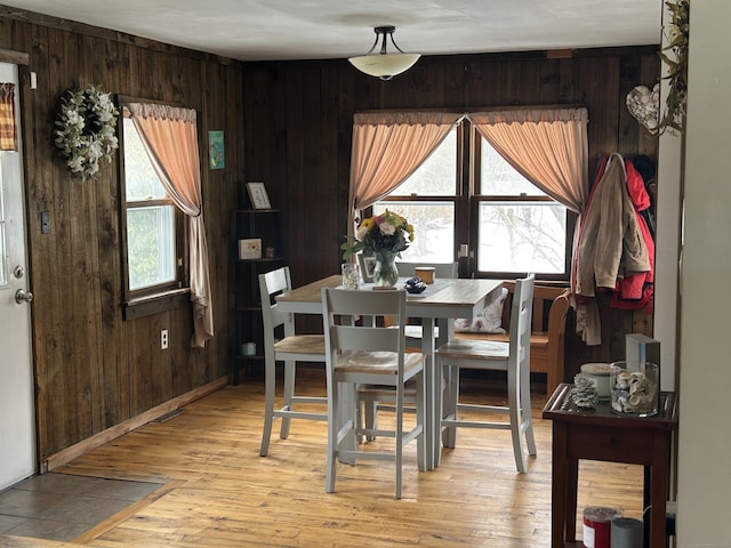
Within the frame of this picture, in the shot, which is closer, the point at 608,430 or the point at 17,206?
the point at 608,430

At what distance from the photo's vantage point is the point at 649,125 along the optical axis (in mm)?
3438

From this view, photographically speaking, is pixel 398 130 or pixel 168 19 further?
pixel 398 130

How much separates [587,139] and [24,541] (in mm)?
4231

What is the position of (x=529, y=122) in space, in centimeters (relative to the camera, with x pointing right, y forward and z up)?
(111, 634, 102)

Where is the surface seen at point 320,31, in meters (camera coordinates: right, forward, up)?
(-0.26, 5.39, 1.40)

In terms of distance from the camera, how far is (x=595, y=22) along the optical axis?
5145mm

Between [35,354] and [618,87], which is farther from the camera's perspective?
[618,87]

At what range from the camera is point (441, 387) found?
4.98m

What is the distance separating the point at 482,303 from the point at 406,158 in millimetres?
2081

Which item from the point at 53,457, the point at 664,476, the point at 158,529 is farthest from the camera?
the point at 53,457

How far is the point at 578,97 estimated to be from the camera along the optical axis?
627 centimetres

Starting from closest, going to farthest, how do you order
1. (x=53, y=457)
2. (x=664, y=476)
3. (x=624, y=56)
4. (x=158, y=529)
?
(x=664, y=476) → (x=158, y=529) → (x=53, y=457) → (x=624, y=56)

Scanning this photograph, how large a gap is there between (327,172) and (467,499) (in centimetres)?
311

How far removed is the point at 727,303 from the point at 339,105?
5.00 metres

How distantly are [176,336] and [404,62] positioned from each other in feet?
7.88

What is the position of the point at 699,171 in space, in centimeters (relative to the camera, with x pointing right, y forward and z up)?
(72, 203, 22)

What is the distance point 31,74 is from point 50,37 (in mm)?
291

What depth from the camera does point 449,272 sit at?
5852 mm

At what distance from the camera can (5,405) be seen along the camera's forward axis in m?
4.55

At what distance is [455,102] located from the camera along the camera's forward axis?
257 inches

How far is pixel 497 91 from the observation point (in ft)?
21.1

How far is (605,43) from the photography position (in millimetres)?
6020
